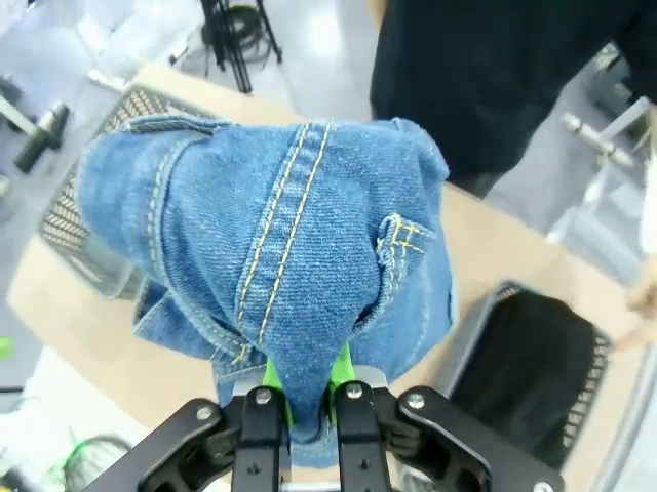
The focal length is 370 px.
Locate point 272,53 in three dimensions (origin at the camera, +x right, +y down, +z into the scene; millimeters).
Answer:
(-285, -1036, 1719)

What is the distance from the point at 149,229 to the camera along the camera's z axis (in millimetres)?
96

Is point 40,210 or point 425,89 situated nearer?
point 425,89

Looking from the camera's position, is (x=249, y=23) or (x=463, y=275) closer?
(x=463, y=275)

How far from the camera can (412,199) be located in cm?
10.1

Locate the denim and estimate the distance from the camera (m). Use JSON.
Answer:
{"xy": [277, 255], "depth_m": 0.091}

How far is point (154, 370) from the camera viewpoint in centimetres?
54.1

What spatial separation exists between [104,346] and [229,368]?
529 mm

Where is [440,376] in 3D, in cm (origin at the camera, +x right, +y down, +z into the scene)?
(15.7, 17.0, 48.5)

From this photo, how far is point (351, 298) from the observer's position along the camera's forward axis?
3.79 inches

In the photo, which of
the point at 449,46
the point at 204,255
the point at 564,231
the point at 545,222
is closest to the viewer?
the point at 204,255

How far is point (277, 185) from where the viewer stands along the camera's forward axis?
0.095 metres

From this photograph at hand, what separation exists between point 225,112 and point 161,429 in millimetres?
658

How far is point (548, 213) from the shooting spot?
1.499 m

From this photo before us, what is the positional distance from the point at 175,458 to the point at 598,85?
7.780ft

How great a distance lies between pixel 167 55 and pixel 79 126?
25.15 inches

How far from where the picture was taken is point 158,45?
1.733 meters

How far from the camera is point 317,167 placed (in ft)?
0.318
